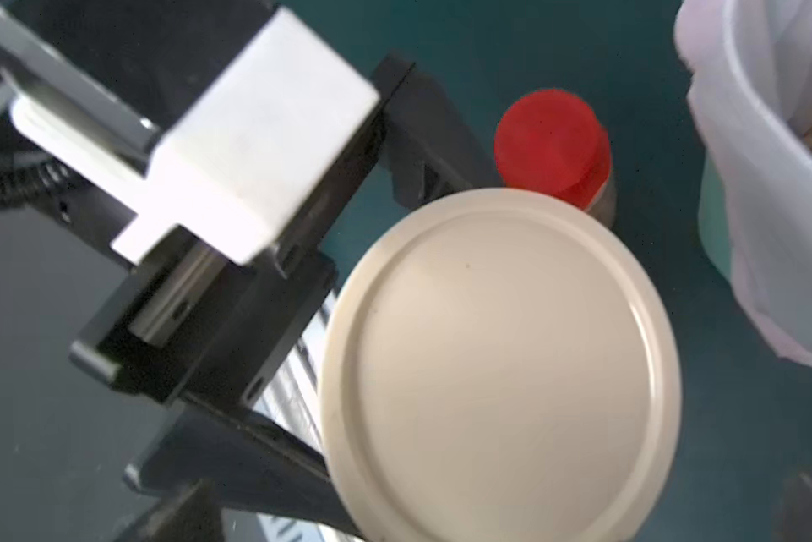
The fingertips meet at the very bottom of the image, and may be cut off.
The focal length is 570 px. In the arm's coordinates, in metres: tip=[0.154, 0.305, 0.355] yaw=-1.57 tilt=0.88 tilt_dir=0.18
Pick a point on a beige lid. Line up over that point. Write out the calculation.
Beige lid: pixel (498, 390)
Going straight down, the gripper lands at: (516, 501)
Offset right in the image: about -0.003 m
Offset up in the image: about 0.019 m
Image right, in the arm's axes = (cos(yaw), sin(yaw)) = (cos(-1.57), sin(-1.57)) = (0.001, -1.000)
Image up, in the arm's axes = (-sin(yaw), cos(yaw)) = (1.000, 0.001)
Move = offset right * image right + offset up * image up = -0.003 * (0.001, -1.000) + 0.019 * (1.000, 0.001) = (0.019, 0.003) m
Goal = tip + move = (0.154, 0.305) + (0.019, 0.003) = (0.173, 0.308) m
Length of the move = sqrt(0.019^2 + 0.003^2) = 0.019 m
Already lined up (within 0.02 m)? 0.019 < 0.02, so yes
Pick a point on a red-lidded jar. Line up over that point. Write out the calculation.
Red-lidded jar: pixel (552, 149)
Going straight down, the gripper lands at: (516, 501)
Offset right in the image: about -0.009 m (as if seen from straight overhead; perspective puts the point's pixel right of the landing spot)
Offset up in the image: about 0.163 m
Image right, in the arm's axes = (cos(yaw), sin(yaw)) = (cos(-1.57), sin(-1.57)) = (0.001, -1.000)
Image up, in the arm's axes = (-sin(yaw), cos(yaw)) = (1.000, 0.001)
Move = offset right * image right + offset up * image up = -0.009 * (0.001, -1.000) + 0.163 * (1.000, 0.001) = (0.163, 0.009) m
Goal = tip + move = (0.154, 0.305) + (0.163, 0.009) = (0.317, 0.314) m
Length of the move = sqrt(0.163^2 + 0.009^2) = 0.163 m
Already lined up (within 0.02 m)? 0.163 >= 0.02, so no
